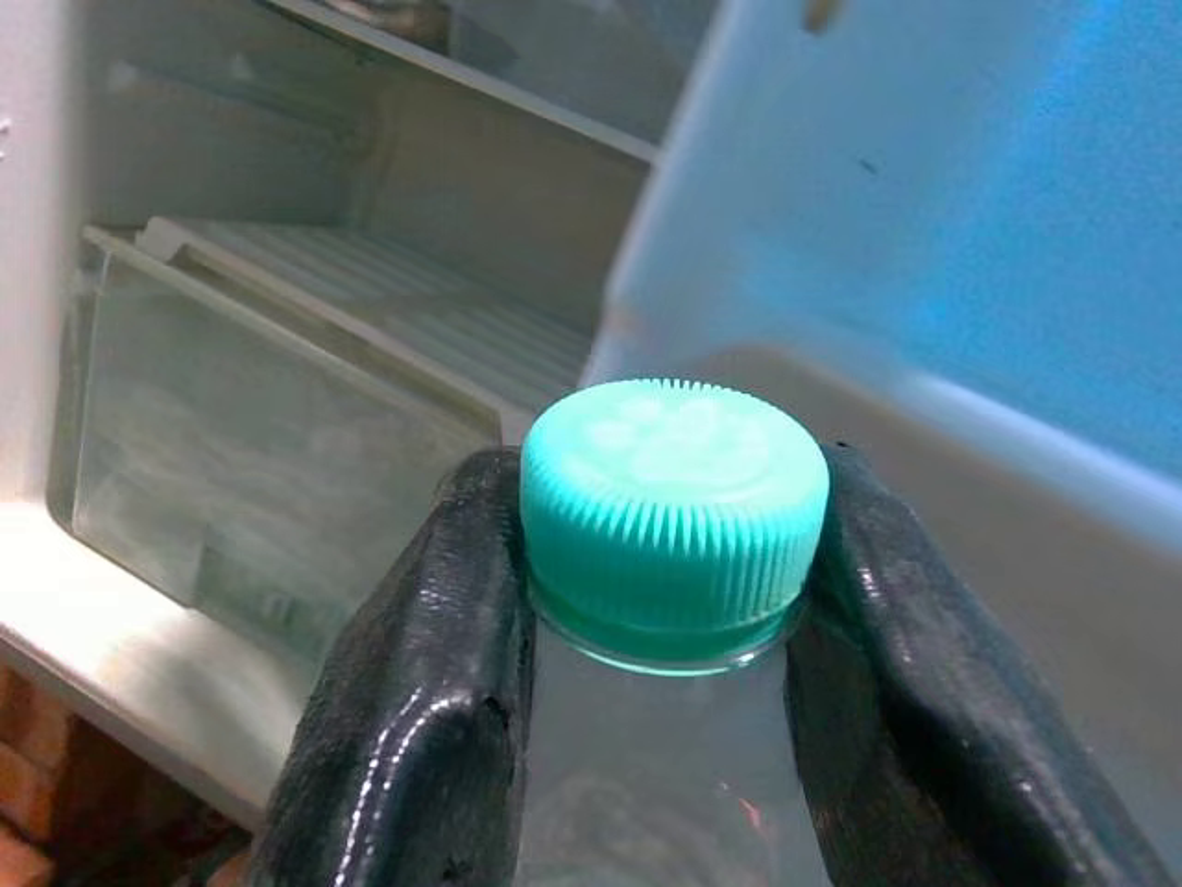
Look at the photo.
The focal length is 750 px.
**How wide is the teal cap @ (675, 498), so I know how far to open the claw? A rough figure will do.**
3 cm or so.

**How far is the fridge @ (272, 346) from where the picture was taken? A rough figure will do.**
Maybe 45 cm.

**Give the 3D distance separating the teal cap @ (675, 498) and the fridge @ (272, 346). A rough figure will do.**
approx 43 cm

